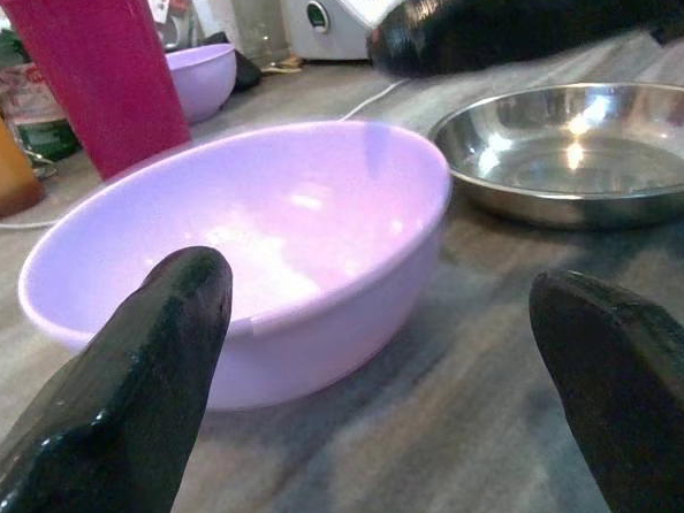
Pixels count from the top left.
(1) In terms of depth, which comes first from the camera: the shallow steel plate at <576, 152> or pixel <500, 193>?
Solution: pixel <500, 193>
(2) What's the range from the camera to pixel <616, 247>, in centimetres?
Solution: 20.0 centimetres, roughly.
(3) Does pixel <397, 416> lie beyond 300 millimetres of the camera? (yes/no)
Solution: no
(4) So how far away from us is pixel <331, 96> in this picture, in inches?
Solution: Approximately 20.2 inches.
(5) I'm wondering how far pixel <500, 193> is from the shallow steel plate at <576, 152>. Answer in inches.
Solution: My estimate is 3.5 inches.
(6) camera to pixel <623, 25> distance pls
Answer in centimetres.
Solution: 12.8 centimetres or so.
